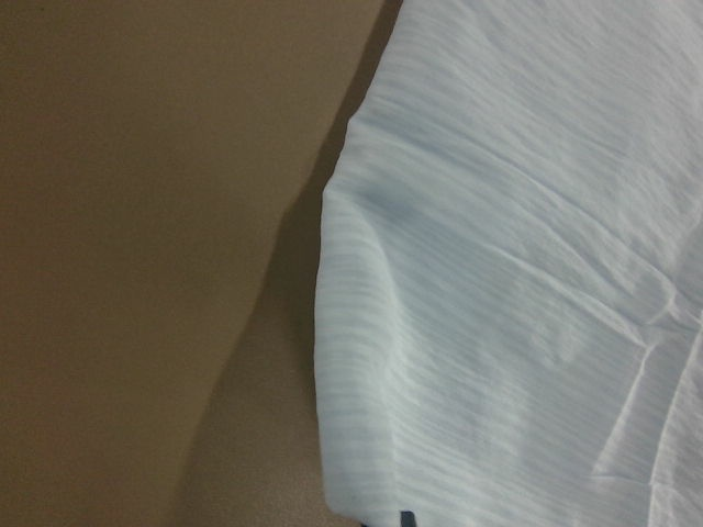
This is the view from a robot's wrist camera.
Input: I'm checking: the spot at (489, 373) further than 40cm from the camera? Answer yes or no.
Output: no
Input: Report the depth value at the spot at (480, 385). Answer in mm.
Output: That's 211mm.
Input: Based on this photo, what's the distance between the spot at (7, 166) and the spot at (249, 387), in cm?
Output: roughly 11.2cm
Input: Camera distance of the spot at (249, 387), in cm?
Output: The depth is 19.2cm.
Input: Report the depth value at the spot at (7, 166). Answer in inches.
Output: I'd say 6.6in.
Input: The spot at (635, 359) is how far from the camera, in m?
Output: Around 0.229m.
